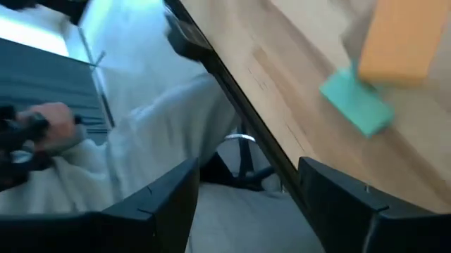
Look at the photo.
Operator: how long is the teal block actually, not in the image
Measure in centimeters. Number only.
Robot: 6.3
